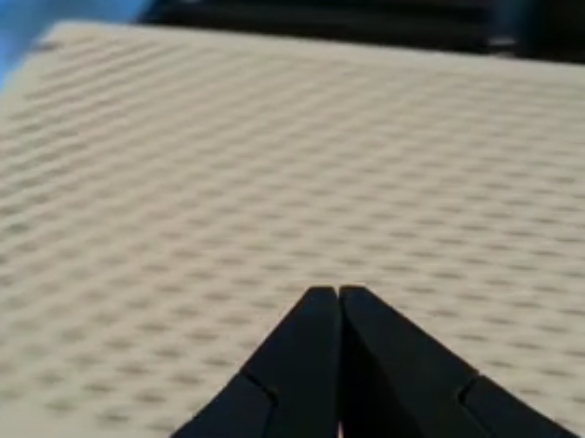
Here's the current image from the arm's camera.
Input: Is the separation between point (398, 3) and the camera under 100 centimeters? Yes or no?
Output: Yes
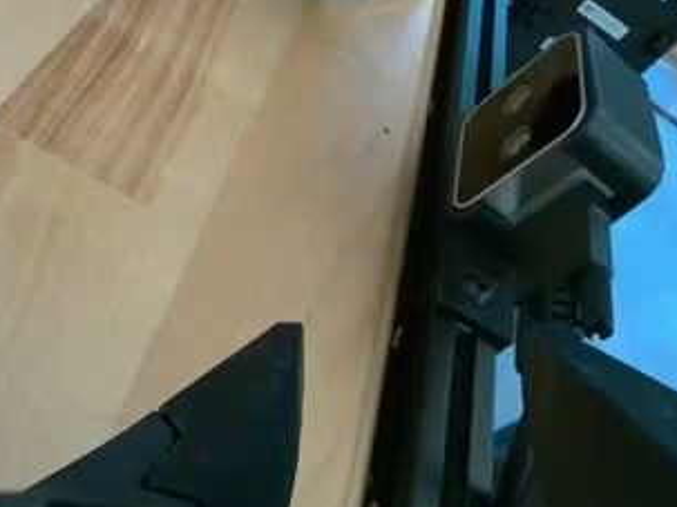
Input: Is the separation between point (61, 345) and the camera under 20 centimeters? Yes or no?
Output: Yes
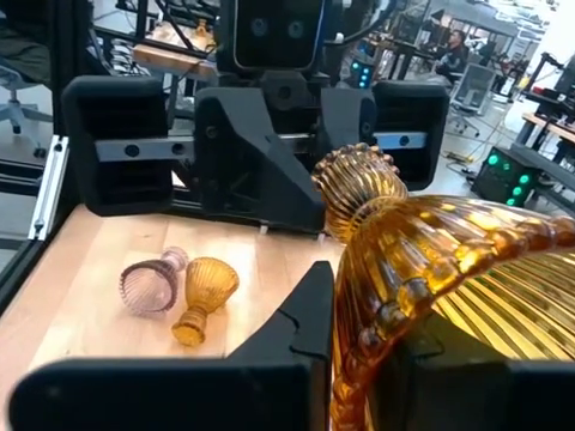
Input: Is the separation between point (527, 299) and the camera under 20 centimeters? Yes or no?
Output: Yes
